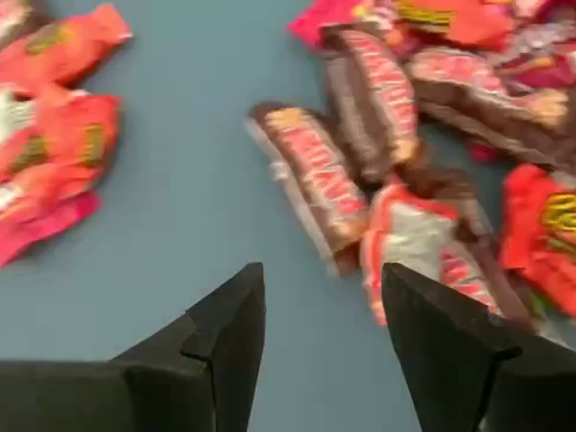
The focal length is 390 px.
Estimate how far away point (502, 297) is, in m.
0.166
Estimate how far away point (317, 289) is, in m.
0.201
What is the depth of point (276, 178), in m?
0.213
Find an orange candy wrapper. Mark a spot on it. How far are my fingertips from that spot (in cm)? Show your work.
Where the fingertips would meet: at (324, 288), depth ≈ 11.0 cm
Orange candy wrapper: at (52, 55), depth ≈ 23.0 cm
Forward = object depth − fingertip depth = 23.0 − 11.0 = 12.0 cm
Right of the fingertips ≈ -15.1 cm
Down from the fingertips ≈ -11.7 cm
Distance = √(forward² + right² + down²) = √(12.0² + (-15.1)² + (-11.7)²) = 22.6 cm
